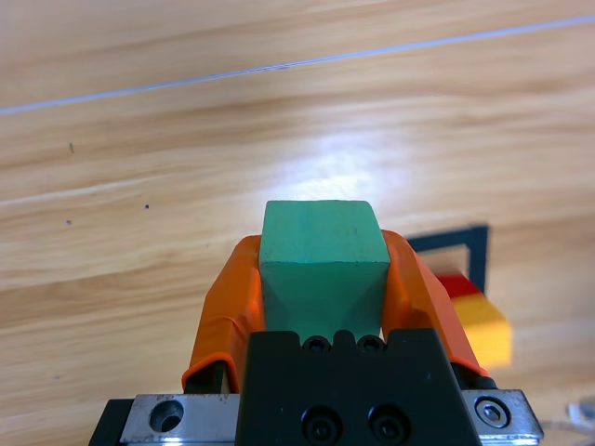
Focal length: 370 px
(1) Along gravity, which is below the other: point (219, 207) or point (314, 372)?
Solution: point (219, 207)
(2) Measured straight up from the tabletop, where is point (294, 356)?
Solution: 23.2 cm
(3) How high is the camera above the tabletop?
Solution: 29.3 cm
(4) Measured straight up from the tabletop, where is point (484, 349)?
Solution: 7.9 cm
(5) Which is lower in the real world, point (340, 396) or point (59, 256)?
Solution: point (59, 256)
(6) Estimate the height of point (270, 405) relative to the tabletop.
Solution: 24.3 cm
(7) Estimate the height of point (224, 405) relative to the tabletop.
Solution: 23.5 cm
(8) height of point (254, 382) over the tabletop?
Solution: 23.8 cm
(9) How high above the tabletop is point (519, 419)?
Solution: 24.3 cm
